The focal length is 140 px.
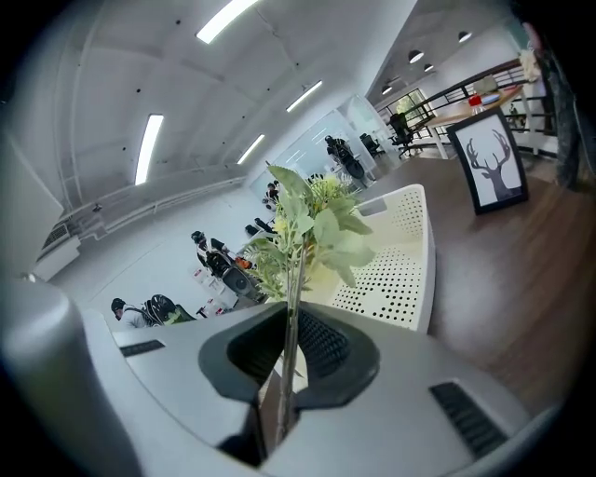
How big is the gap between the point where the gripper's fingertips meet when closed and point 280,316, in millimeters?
17

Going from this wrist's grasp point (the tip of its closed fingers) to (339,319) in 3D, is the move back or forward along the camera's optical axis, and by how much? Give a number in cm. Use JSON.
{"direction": "back", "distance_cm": 3.0}

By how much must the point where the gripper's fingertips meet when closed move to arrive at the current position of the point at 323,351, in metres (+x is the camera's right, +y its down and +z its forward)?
(0.024, 0.017, -0.038)

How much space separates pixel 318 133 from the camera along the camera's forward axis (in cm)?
401.0

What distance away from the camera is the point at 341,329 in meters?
0.065

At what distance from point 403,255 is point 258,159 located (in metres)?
5.669

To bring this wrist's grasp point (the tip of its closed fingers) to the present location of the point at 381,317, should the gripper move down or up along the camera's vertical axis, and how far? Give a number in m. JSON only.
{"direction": "down", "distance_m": 0.110}

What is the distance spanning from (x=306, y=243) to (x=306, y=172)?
4.992 metres

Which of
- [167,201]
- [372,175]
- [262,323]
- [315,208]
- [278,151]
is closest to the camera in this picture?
[262,323]

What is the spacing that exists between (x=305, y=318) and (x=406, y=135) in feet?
14.590

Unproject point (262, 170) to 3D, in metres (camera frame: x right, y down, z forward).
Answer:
(-1.291, -2.450, 5.049)

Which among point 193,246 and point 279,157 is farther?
point 279,157

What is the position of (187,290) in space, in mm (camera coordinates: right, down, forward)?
(-2337, 1217, 2487)

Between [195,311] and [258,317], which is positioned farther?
[195,311]

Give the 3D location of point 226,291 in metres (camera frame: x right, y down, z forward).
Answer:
(-1.625, 1.346, 2.989)

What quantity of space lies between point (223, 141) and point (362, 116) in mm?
4485

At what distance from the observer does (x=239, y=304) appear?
2.812m

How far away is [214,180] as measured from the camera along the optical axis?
415.8 centimetres

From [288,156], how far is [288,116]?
1.390 meters

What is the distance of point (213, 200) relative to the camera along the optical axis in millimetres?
4137

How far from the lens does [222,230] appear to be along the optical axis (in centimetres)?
391.8

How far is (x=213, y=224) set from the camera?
12.396 ft

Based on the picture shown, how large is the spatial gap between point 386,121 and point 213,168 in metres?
5.955

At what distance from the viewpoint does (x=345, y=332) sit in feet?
0.204

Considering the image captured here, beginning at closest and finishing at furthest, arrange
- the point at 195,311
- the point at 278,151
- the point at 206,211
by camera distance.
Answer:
1. the point at 195,311
2. the point at 206,211
3. the point at 278,151

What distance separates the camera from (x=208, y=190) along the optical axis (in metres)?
3.988

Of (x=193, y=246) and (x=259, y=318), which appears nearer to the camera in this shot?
(x=259, y=318)
